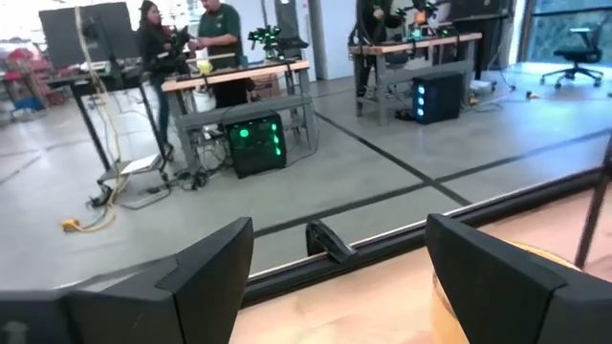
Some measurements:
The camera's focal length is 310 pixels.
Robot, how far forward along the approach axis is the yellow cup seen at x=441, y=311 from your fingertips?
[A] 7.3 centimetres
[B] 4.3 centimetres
[B] 4.3 centimetres

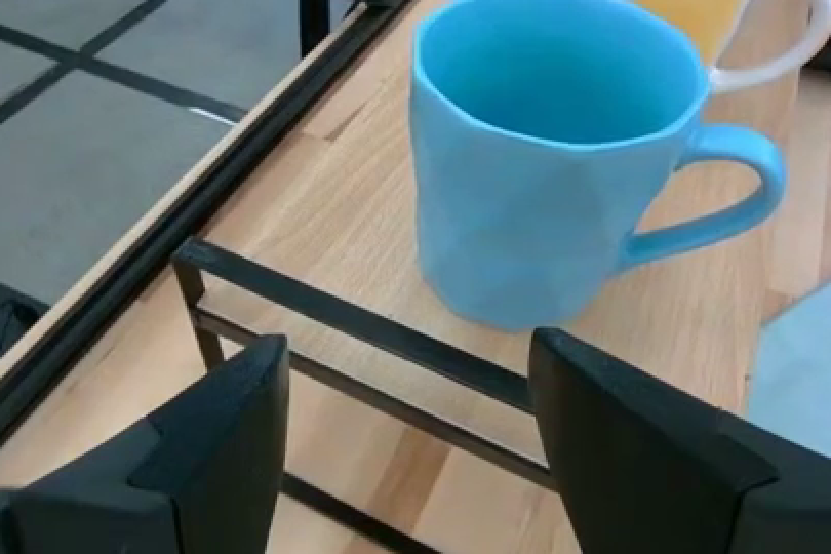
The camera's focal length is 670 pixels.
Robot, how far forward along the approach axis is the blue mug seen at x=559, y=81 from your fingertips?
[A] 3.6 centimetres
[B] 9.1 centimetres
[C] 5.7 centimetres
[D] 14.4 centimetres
[D] 14.4 centimetres

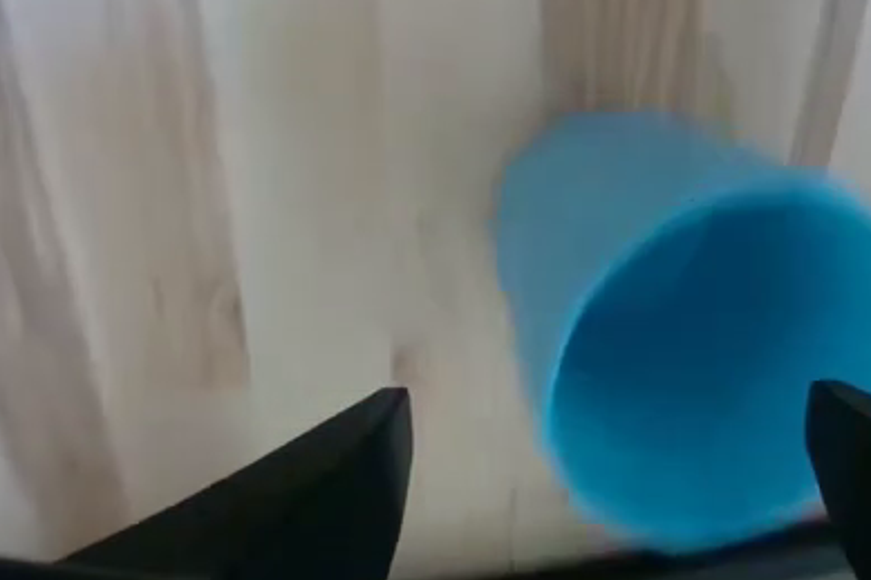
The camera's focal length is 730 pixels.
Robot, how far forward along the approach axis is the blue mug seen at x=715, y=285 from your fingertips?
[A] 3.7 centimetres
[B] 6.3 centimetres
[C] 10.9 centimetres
[C] 10.9 centimetres

